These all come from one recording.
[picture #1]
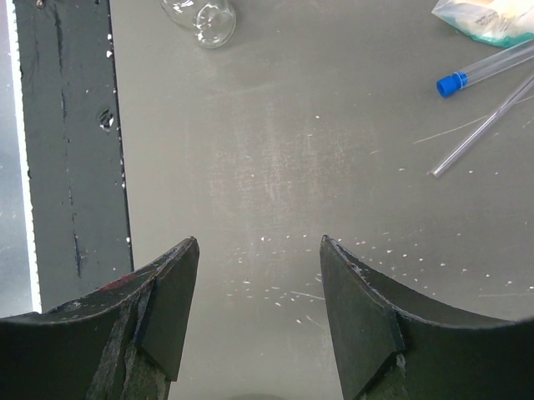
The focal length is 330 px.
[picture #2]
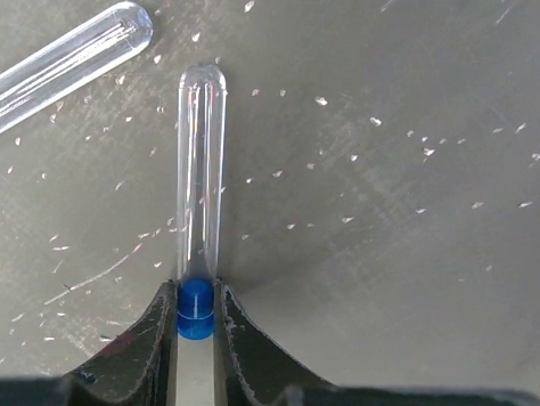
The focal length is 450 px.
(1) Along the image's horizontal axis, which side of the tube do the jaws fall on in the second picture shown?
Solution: right
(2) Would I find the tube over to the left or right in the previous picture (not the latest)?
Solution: right
